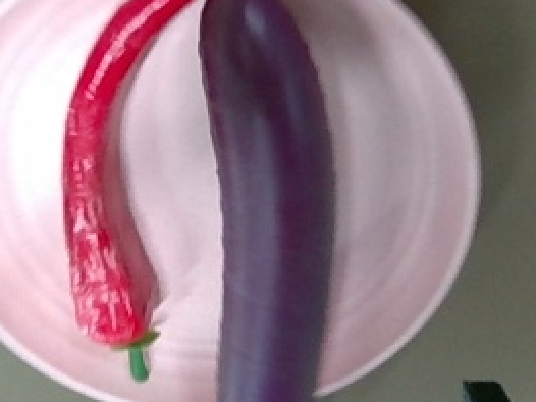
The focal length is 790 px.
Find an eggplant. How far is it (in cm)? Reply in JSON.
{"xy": [270, 135], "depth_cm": 24.3}
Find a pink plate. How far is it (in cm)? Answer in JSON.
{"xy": [398, 109], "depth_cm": 29.0}
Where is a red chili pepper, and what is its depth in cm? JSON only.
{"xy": [113, 282], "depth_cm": 29.2}
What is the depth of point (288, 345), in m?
0.259
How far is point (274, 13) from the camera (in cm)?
24.7
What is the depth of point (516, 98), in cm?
30.2
